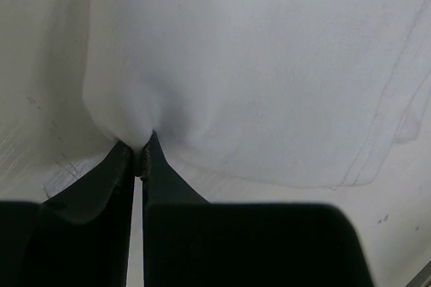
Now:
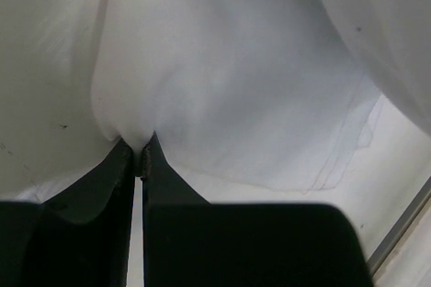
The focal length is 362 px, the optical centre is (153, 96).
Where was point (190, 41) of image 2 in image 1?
[215, 6]
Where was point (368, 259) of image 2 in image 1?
[420, 266]
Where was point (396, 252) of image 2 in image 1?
out of view
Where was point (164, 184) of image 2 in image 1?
on the gripper
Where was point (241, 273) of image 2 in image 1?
on the gripper
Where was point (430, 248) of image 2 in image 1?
out of view
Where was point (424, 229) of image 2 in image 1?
out of view
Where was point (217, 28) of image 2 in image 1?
out of view
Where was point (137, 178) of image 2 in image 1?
on the gripper
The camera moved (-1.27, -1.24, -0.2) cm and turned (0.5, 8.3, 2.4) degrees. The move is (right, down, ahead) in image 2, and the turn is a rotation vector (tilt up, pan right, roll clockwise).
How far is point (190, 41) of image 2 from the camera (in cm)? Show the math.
Same point in image 1: (215, 6)
Lens distortion: small
Without the rotation = (215, 6) rotated by (-0.5, -8.3, -2.4) degrees = (158, 9)
Disparity in x = 158 - 190 = -32 px
Pixels from centre = 158 - 153 = 5 px
Depth = (focal length × move right - pixels from centre × move ahead) / disparity = (362 × (-1.27) - 5 × (-0.2)) / (-32) = (-459.74 - (-1)) / (-32) = -458.74 / (-32) = 14.3 cm
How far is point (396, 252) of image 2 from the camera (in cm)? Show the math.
Same point in image 1: out of view, so can't triangulate
Estimated depth ≈ 30.1 cm
